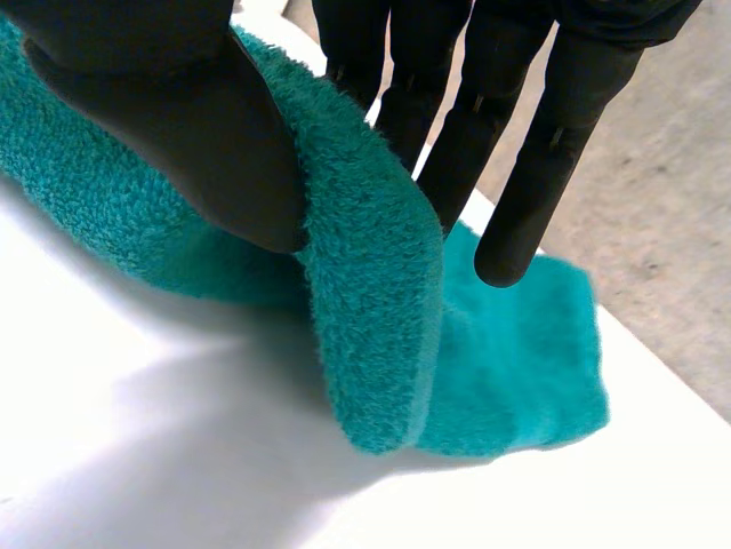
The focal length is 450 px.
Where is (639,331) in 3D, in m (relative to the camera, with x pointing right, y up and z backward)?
(0.353, -0.077, -0.568)

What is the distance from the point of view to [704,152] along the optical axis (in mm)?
512

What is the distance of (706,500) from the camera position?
34.0cm

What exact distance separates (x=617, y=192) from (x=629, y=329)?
17.6 cm

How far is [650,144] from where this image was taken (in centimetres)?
54.2

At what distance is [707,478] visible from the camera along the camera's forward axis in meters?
0.37

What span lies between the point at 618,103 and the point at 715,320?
0.937 ft

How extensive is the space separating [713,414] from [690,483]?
8.42 inches

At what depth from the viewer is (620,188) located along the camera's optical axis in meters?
0.57

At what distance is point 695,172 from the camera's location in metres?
0.52

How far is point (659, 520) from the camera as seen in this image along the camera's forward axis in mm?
288

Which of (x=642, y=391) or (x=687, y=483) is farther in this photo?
(x=642, y=391)

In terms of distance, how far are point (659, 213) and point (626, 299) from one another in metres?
0.11

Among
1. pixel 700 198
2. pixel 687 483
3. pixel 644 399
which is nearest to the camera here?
pixel 687 483

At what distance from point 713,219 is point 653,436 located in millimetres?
289

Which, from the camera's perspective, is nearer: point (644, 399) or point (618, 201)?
point (644, 399)

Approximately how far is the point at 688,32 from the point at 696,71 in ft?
0.15

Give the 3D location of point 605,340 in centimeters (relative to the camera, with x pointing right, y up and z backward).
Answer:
(26.6, -7.6, -48.7)

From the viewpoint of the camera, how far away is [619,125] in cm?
56.1

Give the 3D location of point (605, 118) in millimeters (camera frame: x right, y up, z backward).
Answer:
(311, 194, -567)

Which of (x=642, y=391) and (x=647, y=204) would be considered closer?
(x=642, y=391)

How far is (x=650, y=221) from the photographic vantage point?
1.806ft

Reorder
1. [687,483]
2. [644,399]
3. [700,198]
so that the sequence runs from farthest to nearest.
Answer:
1. [700,198]
2. [644,399]
3. [687,483]
